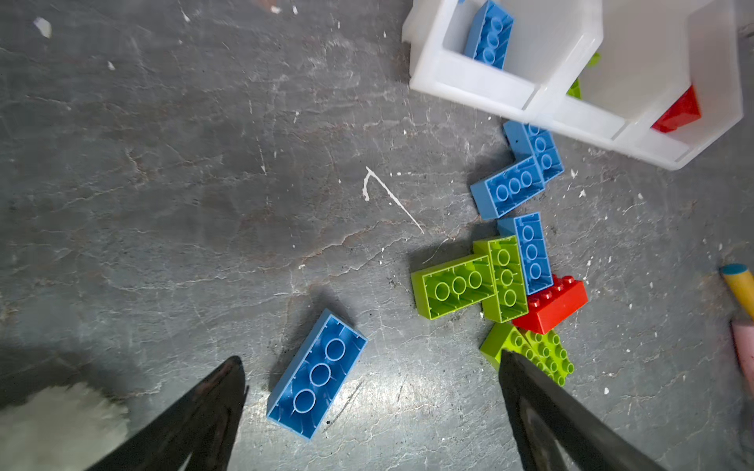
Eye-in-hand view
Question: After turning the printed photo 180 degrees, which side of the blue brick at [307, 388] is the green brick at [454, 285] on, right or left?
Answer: left

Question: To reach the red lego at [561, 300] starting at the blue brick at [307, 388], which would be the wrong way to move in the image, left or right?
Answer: left

